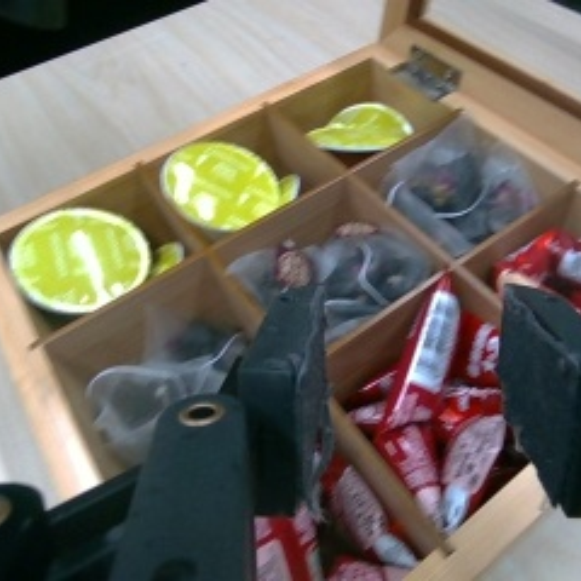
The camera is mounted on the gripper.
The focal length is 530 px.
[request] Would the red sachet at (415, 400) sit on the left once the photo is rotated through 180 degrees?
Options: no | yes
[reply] yes
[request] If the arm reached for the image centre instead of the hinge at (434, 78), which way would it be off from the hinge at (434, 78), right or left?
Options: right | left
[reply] left
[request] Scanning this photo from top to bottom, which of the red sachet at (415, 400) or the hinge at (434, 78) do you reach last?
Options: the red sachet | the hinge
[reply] the red sachet
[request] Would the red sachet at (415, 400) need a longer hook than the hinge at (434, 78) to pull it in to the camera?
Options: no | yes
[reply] no
